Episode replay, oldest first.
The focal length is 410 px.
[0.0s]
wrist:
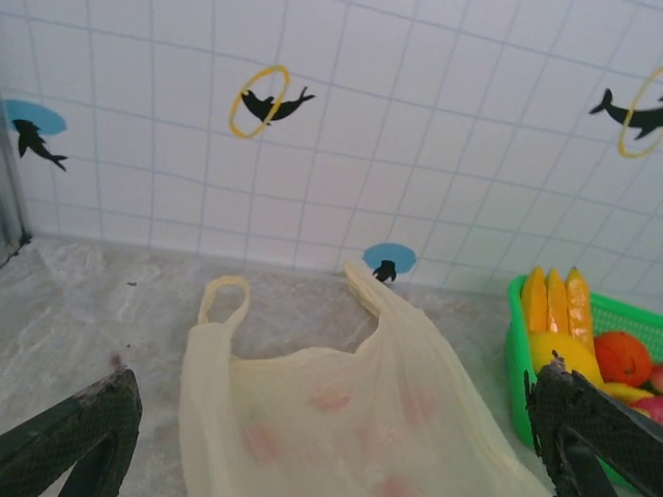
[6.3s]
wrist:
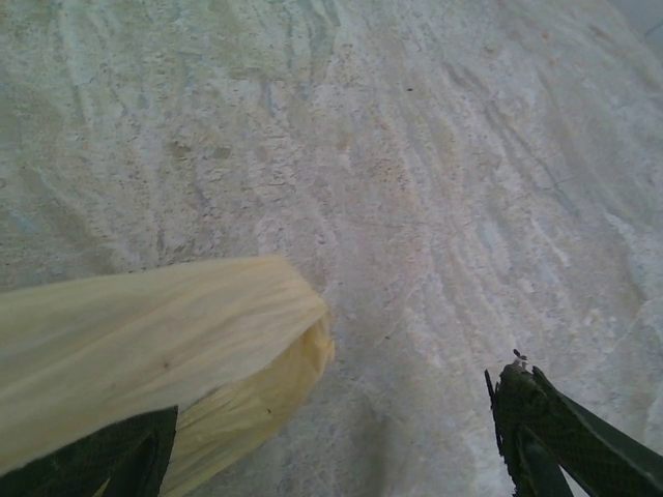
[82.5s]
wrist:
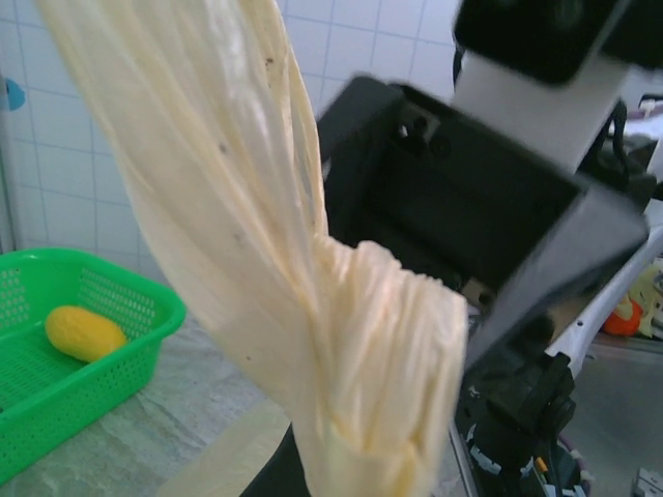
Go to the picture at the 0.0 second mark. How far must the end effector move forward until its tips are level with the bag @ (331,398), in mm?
About 259 millimetres.

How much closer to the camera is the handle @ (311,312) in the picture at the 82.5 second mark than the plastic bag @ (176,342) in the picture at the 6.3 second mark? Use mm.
34 millimetres.

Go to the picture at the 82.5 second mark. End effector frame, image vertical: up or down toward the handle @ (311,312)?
Up.

